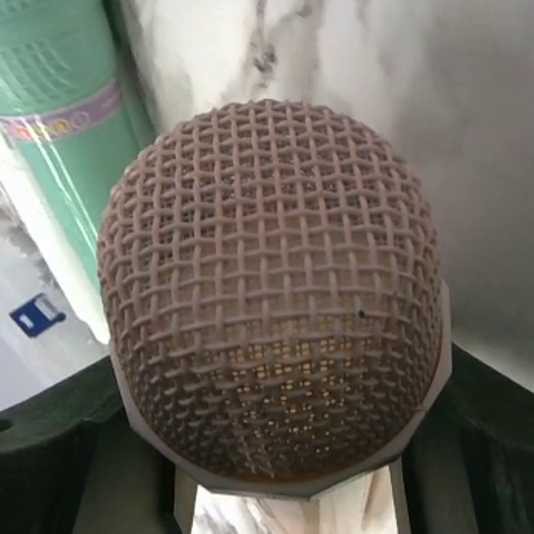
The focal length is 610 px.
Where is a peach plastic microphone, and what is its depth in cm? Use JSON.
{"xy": [275, 297], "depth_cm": 7.7}
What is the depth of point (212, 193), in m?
0.08
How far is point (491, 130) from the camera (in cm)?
10.3
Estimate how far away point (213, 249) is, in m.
0.08
